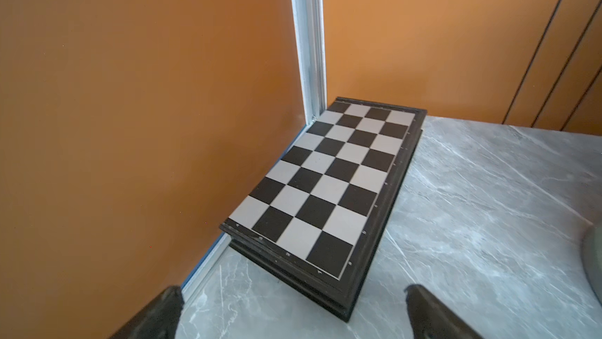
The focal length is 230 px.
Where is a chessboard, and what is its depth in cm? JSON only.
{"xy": [306, 224], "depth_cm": 25.4}
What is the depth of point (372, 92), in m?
0.478
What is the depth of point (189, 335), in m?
0.227
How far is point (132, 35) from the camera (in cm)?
20.3
